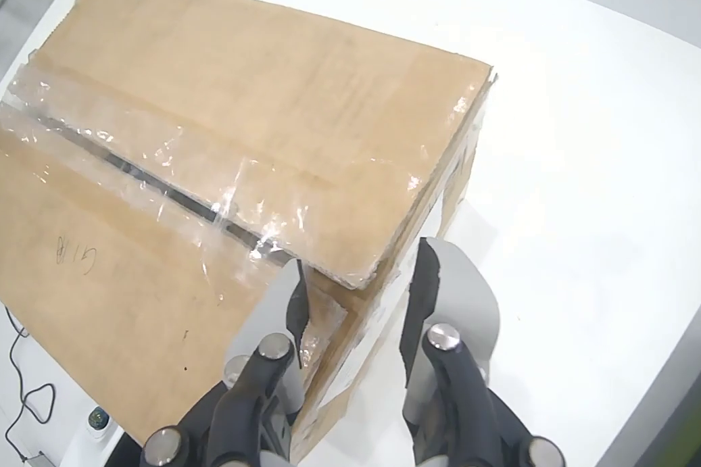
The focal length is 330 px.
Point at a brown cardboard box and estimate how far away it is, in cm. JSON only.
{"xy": [320, 137], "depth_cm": 15.4}
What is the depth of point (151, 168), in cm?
17.5
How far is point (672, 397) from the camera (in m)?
0.705
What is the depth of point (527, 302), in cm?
27.3
